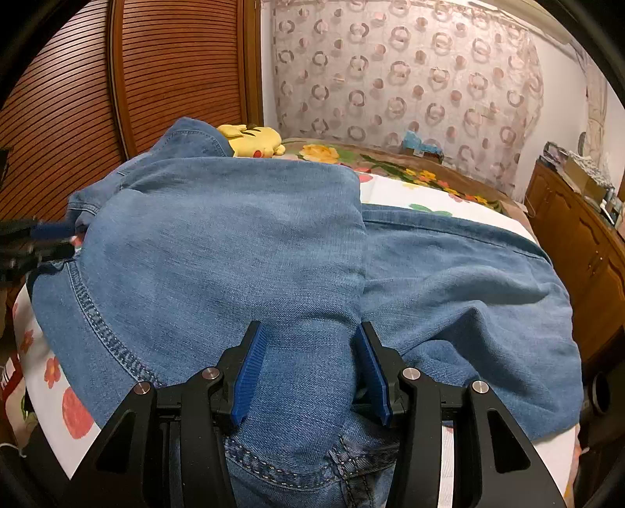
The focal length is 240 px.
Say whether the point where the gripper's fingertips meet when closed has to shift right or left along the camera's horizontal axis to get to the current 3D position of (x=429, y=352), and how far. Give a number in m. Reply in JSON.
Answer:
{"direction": "right", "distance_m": 0.068}

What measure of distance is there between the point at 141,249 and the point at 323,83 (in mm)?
2056

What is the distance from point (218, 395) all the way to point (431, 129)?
2030 mm

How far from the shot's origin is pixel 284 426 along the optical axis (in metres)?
0.08

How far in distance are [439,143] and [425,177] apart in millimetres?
857

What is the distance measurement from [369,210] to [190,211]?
0.17 meters

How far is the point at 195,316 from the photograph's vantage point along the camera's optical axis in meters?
0.12

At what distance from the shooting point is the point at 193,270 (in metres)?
0.14

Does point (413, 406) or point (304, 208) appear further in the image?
point (304, 208)

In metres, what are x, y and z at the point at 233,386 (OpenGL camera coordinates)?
(-0.025, -0.039, -0.071)

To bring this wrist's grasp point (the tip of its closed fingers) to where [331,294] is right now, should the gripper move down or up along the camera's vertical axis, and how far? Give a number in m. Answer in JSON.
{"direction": "up", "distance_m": 0.023}

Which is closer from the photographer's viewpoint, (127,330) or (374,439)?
(374,439)

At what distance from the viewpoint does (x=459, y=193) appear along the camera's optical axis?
0.93m

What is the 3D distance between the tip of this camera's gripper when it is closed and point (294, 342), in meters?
0.01

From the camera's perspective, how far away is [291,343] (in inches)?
4.57

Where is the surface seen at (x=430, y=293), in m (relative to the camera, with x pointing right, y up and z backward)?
(0.084, -0.016, -0.152)

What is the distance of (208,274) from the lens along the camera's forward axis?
0.460ft

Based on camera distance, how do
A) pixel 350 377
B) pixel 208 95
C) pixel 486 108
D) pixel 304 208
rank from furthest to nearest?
pixel 486 108, pixel 208 95, pixel 304 208, pixel 350 377

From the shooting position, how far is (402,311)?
146 mm

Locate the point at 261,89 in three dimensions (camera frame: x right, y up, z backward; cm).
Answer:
(-40.0, 152.1, -159.0)

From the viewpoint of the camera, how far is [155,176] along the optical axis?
0.20m

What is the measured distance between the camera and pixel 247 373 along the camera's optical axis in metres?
0.08

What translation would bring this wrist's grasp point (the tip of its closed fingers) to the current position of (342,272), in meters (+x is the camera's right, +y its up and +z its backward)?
(0.019, 0.035, -0.018)

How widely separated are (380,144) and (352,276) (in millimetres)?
1952

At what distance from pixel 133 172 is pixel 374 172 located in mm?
983

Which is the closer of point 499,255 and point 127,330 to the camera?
point 127,330

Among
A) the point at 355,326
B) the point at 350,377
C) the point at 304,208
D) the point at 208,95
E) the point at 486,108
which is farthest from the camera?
the point at 486,108
